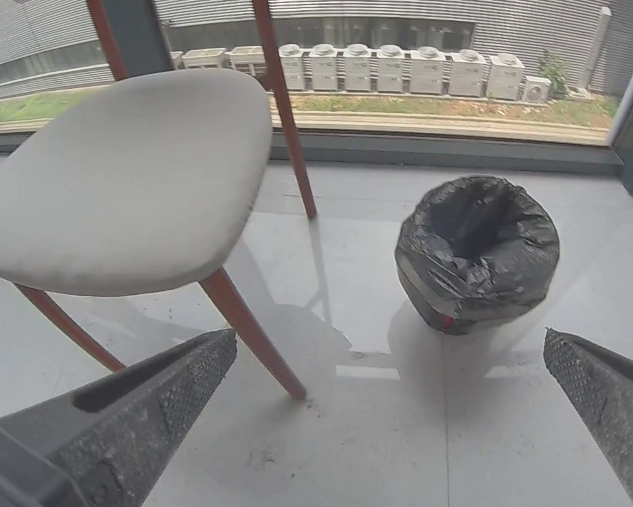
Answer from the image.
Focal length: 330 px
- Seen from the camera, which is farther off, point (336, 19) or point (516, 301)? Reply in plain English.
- Between point (516, 301) and point (336, 19), the one that lies farther from the camera is point (336, 19).
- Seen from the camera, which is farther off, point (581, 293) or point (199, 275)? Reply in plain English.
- Between point (199, 275) and point (581, 293), the one that lies farther from the camera is point (581, 293).
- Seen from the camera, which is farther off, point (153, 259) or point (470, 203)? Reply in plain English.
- Between point (470, 203) and point (153, 259), the one that lies farther from the camera is point (470, 203).
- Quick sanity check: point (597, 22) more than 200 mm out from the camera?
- yes
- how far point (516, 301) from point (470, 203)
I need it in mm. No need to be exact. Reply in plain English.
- A string stretched from point (516, 301) to point (470, 203) would measure 201 mm.
